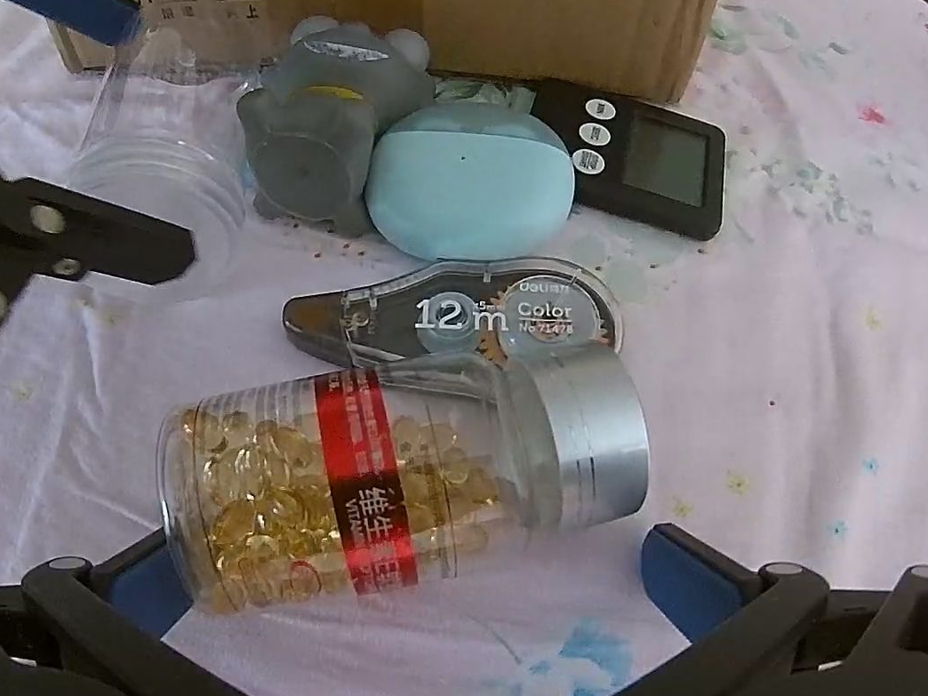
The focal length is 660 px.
To sit in the horizontal centre of the image, should the black digital timer move right or left?
Left
Imagine someone sliding the pale blue round case at (463, 179) over to the black digital timer. Right or left, in the image?
Right
Check this for me: is the pale blue round case at (463, 179) narrower than 0.14 m?
Yes
